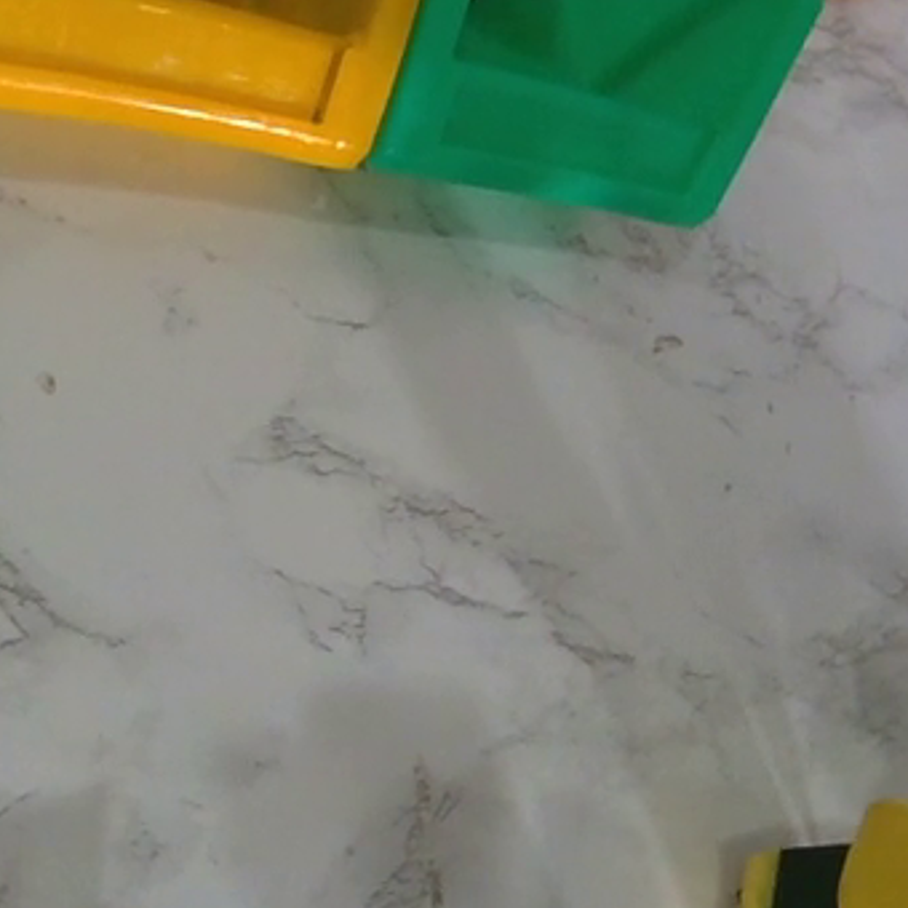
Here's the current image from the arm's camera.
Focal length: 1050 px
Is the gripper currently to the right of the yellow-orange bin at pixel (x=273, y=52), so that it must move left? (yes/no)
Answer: yes
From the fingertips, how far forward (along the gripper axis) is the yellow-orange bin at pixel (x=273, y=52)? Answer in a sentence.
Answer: The yellow-orange bin at pixel (x=273, y=52) lies ahead of the gripper tips, along the gripper axis, by 18.5 centimetres.
